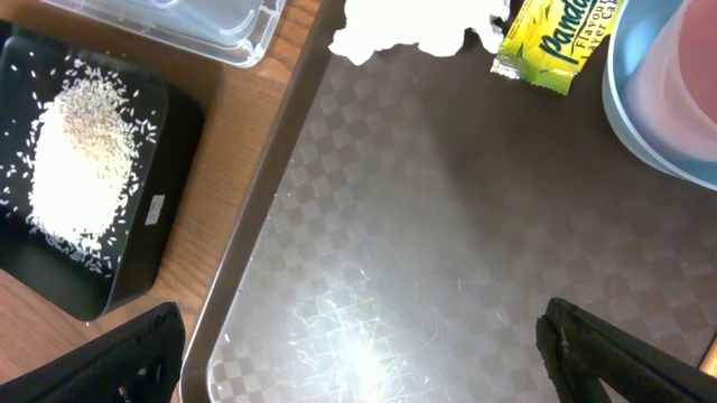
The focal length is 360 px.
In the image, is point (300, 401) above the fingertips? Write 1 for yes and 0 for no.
0
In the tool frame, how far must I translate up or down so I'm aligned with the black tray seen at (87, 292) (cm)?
down: 11.8 centimeters
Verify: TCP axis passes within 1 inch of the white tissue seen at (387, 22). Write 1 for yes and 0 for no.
0
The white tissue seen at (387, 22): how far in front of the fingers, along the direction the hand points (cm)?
16.4 centimeters
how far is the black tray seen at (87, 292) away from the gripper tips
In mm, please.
295 millimeters
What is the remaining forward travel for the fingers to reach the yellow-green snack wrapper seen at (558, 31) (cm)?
14.6 centimeters
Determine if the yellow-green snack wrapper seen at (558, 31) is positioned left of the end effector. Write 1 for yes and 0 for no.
0
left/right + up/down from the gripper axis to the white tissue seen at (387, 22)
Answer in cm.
right: 1.8 centimeters, then up: 7.7 centimeters
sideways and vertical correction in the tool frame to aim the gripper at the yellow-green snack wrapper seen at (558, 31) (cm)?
right: 11.0 centimeters, then up: 7.3 centimeters
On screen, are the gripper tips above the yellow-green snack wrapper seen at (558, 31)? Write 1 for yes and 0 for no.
0
